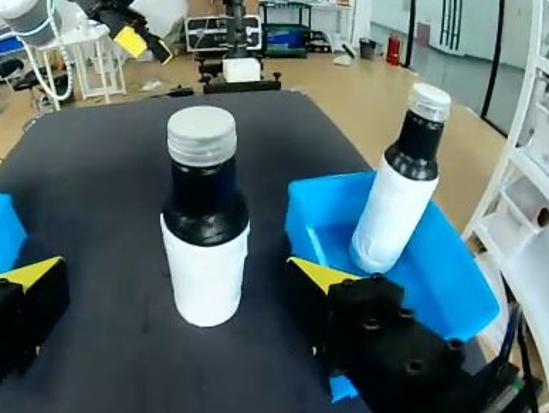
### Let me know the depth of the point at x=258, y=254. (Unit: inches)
13.5

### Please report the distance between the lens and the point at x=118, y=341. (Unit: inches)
9.3

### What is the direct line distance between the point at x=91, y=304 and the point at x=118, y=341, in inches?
2.1

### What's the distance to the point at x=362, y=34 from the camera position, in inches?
167.8

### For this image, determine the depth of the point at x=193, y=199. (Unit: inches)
6.9

